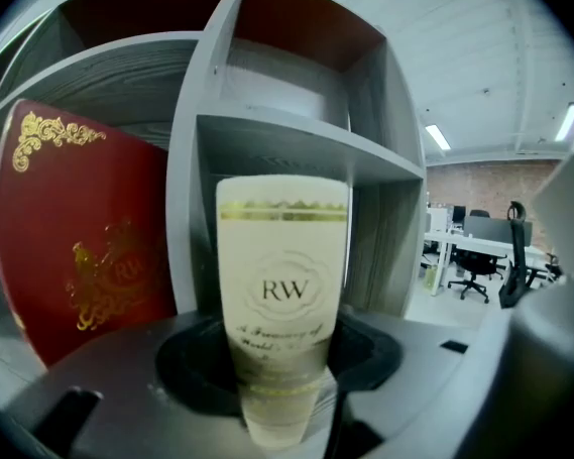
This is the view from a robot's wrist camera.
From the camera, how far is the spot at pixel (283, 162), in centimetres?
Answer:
14.4 centimetres
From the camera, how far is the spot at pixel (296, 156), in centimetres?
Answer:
12.7 centimetres
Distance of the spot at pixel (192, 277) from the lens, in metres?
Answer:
0.067 metres
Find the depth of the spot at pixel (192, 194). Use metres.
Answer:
0.070 metres
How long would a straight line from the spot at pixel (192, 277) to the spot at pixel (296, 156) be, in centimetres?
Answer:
12.1 centimetres
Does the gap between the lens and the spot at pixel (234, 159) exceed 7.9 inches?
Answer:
nope
